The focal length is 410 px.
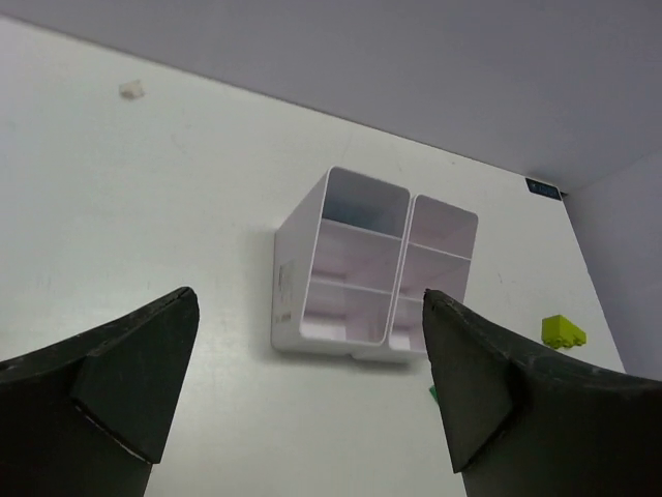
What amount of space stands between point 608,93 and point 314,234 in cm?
55.1

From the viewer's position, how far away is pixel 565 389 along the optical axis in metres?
0.061

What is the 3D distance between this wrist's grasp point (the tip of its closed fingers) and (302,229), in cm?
24.9

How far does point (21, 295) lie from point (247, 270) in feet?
0.658

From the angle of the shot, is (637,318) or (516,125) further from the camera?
(637,318)

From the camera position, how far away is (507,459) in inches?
3.15

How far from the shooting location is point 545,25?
48.6 cm

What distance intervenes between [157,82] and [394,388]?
1.488 feet

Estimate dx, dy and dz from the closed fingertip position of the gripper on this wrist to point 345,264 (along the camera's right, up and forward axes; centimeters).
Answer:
(3.1, 0.3, 30.6)

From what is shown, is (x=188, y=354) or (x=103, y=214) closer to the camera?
(x=188, y=354)

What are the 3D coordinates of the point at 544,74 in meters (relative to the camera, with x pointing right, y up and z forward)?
(0.308, 0.248, 0.560)

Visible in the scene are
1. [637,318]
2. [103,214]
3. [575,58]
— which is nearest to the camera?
[103,214]

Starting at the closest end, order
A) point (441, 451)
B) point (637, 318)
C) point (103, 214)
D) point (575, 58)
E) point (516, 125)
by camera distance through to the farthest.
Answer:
point (103, 214), point (441, 451), point (575, 58), point (516, 125), point (637, 318)

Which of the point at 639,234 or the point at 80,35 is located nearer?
the point at 80,35

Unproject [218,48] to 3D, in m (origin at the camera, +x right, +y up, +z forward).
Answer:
(-0.123, 0.239, 0.473)

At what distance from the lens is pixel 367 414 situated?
0.444 m

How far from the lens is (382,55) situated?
0.507 meters

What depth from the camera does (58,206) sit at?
371 millimetres

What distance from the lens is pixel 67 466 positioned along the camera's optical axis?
7.6 centimetres

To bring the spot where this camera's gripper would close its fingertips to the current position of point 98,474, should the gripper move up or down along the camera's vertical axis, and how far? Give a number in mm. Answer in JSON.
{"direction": "down", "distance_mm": 31}

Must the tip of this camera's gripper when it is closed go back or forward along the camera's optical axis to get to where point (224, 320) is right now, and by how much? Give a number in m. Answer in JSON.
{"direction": "forward", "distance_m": 0.258}

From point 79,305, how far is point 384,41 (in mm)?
437

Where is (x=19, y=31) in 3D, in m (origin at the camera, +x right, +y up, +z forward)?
(-0.313, 0.227, 0.414)

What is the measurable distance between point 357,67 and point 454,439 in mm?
502

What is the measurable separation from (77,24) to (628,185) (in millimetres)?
953

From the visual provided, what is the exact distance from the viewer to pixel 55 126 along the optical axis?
1.301 feet

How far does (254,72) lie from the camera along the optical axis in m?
0.512
